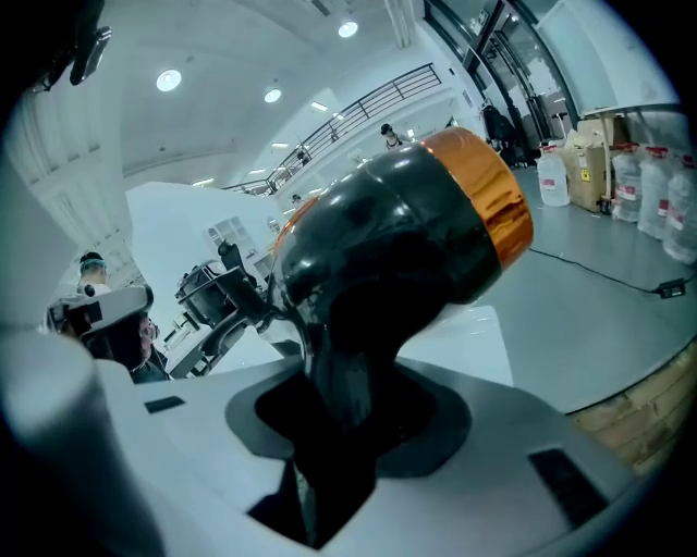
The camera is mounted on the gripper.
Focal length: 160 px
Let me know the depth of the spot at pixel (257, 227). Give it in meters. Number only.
4.16
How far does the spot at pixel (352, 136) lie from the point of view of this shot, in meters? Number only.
4.34
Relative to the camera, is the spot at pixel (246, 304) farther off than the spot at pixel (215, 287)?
no
